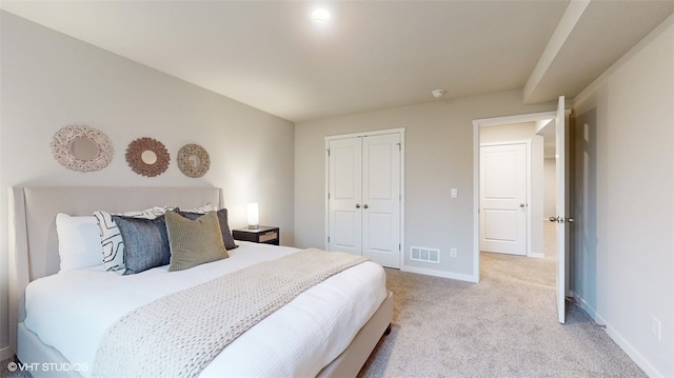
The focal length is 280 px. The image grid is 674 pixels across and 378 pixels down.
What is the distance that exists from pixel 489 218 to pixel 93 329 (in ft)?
18.3

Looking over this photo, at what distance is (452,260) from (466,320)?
128 centimetres

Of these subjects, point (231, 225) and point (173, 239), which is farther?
point (231, 225)

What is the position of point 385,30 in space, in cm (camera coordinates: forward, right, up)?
(211, 36, 117)

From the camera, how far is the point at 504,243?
5098 mm

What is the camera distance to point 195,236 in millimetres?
2176

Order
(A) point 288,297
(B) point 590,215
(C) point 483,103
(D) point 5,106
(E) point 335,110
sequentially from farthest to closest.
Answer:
(E) point 335,110 > (C) point 483,103 > (B) point 590,215 > (D) point 5,106 > (A) point 288,297

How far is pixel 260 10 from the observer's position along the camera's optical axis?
1880 mm

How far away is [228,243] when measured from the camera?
270cm

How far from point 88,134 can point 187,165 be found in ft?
2.95

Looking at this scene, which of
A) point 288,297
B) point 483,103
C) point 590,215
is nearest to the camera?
point 288,297

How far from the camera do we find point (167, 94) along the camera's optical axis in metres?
2.91

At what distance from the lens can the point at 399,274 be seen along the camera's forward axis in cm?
387

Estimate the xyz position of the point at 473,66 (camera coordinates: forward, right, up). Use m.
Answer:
(2.73, 1.31, 1.17)

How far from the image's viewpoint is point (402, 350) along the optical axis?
2.06 meters

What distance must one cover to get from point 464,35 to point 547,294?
9.35 feet

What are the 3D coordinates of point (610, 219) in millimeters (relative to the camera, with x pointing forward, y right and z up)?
(2293, 2199, -246)

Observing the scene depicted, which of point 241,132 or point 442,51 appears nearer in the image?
point 442,51

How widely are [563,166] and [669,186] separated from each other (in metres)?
0.87

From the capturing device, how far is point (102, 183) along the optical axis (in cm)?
241

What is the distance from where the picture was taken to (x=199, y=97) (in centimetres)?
323

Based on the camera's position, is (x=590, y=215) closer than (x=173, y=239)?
No

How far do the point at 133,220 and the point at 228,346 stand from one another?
4.99 ft
